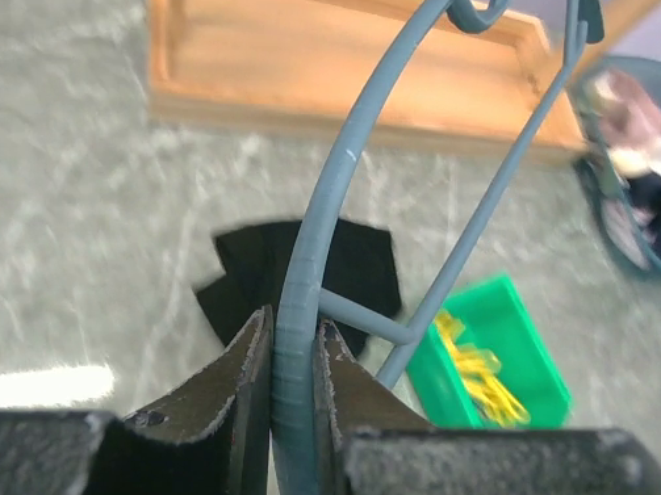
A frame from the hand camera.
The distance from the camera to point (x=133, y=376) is 424 millimetres.
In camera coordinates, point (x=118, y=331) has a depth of 434 millimetres.
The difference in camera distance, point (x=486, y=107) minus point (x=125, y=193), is 252 millimetres.
